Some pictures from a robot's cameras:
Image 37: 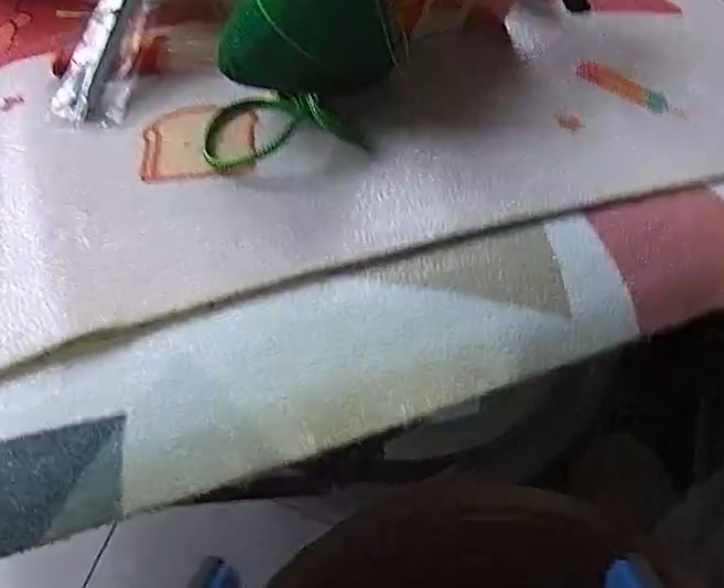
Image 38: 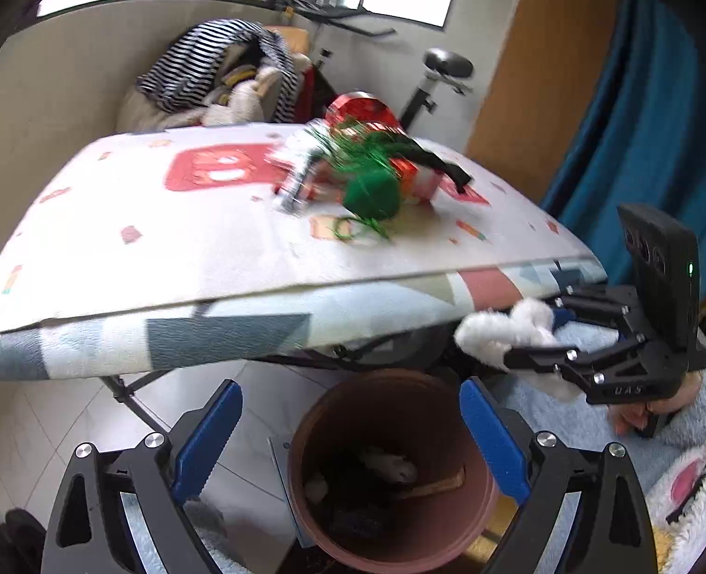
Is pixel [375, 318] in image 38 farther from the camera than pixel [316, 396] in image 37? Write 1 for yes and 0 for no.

1

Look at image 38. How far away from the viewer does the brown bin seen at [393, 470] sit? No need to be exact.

16 inches

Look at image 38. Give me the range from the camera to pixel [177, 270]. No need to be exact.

8 inches

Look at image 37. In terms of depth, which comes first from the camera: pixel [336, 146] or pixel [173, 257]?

Pixel [173, 257]

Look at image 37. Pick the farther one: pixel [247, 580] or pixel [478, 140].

Pixel [247, 580]

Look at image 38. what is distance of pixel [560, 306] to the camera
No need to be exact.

8 inches

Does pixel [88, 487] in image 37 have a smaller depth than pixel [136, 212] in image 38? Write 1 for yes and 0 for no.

1

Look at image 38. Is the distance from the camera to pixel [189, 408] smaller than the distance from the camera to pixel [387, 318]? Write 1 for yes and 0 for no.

0

